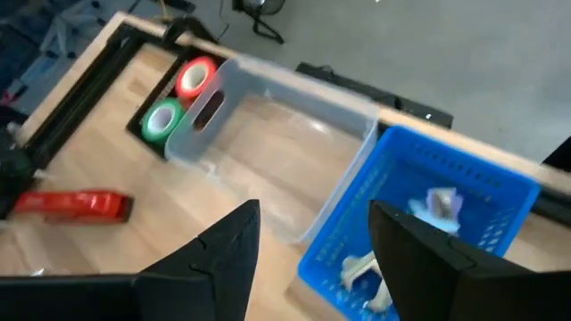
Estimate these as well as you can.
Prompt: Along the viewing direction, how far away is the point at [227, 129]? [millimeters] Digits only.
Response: 393

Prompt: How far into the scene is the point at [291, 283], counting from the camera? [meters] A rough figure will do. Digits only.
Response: 0.29

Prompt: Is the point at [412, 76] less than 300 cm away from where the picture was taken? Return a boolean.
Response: true

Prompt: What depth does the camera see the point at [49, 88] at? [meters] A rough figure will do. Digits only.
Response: 2.52

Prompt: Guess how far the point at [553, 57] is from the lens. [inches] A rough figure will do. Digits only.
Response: 44

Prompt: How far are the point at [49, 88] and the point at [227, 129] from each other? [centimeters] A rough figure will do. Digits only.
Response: 301

